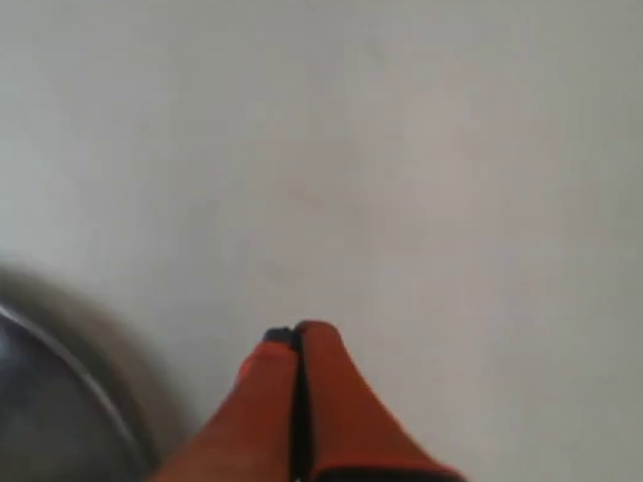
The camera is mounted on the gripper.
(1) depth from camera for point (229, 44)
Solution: 0.257 m
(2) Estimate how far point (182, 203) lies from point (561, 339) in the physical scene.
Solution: 0.167 m
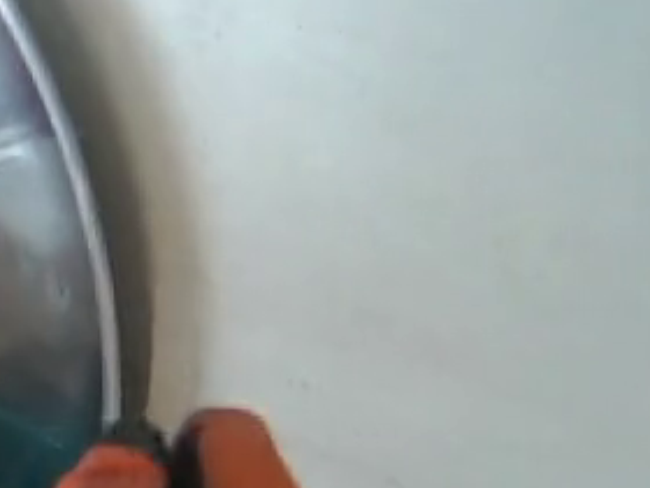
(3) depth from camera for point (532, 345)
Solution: 0.211 m
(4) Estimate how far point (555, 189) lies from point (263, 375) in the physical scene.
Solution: 0.077 m
